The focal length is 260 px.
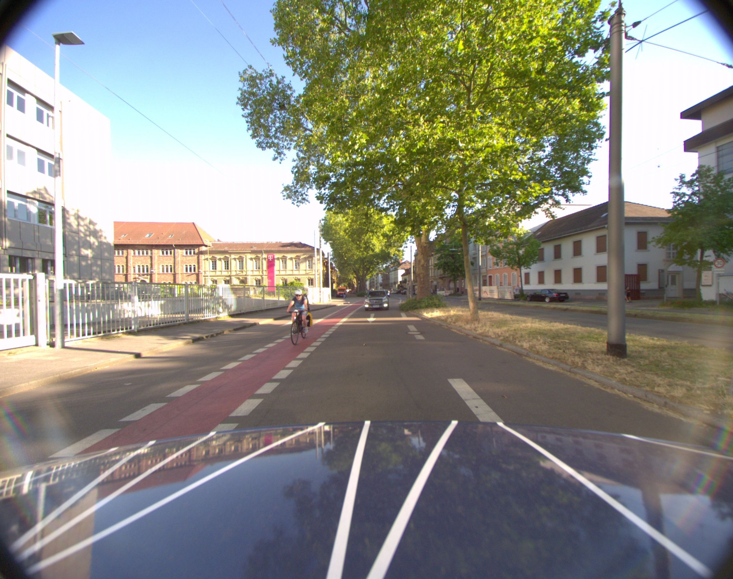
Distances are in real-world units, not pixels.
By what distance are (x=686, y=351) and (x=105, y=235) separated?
1765 inches

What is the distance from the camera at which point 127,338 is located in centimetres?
919

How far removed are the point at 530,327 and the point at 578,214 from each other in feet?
123

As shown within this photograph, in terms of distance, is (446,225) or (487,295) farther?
(487,295)

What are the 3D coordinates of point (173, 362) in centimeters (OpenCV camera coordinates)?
(-510, 183, 675)

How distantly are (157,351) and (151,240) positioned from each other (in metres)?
60.3

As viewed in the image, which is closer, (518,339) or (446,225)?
(518,339)

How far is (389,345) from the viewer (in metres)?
7.63

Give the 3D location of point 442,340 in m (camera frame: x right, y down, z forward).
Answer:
(2.37, 1.53, 8.12)

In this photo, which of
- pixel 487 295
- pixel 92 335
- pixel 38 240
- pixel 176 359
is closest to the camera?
pixel 176 359

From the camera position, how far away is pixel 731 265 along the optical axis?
1863 cm

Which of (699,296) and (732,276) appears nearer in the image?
(732,276)

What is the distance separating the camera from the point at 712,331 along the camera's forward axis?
943cm

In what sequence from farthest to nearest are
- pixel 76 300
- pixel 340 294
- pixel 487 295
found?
pixel 340 294 > pixel 487 295 > pixel 76 300

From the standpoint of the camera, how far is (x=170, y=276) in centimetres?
5283

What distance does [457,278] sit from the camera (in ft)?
208

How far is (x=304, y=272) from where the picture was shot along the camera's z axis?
55.0 m

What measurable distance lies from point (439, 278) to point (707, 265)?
190 feet

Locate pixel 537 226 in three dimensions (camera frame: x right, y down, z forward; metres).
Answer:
(26.90, -10.37, 40.76)

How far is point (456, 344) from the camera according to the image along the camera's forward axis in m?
7.47

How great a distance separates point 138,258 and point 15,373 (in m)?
61.4

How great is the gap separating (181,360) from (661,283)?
1576 inches

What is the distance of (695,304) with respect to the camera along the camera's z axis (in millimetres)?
16830
